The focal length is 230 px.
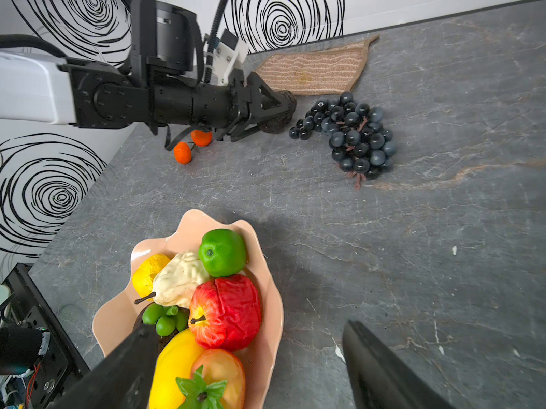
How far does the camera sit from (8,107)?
18.7 cm

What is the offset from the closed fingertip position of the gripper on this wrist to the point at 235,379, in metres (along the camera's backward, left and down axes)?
(-0.085, 0.019, 0.079)

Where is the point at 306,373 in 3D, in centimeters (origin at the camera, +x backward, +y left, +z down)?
(-23.9, -3.2, 16.0)

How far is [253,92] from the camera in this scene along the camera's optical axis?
1.049ft

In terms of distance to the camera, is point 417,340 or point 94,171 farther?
point 94,171

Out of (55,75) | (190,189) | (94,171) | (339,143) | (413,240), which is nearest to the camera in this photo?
(55,75)

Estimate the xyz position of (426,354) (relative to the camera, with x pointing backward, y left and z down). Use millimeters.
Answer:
(-220, -134, 124)

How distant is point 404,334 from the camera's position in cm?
23.1

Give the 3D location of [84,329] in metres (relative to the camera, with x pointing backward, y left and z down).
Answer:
(-0.358, 0.321, 0.199)

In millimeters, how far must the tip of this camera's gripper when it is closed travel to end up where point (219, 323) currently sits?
128

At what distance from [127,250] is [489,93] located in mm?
601

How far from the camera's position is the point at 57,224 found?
0.582 meters

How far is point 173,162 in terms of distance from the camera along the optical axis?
0.498 meters

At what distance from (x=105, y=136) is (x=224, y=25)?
1.525 feet

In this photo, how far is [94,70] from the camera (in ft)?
0.698

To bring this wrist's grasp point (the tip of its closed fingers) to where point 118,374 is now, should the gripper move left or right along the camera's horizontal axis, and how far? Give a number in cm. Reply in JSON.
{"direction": "left", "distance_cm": 3.4}

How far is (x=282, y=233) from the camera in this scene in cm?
32.2

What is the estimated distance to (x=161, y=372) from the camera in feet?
0.684

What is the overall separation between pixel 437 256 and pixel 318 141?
0.214 meters

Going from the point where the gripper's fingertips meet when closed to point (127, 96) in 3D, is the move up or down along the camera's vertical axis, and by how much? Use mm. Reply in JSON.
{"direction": "up", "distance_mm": 162}

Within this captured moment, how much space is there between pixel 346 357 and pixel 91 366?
1.363ft

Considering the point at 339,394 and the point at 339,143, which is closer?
the point at 339,394

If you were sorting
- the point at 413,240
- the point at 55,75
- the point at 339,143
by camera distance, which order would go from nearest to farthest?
the point at 55,75, the point at 413,240, the point at 339,143

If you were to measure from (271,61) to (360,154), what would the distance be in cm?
35.8

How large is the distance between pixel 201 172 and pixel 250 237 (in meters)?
0.238

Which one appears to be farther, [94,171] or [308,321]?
[94,171]

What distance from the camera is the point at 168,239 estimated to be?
324mm
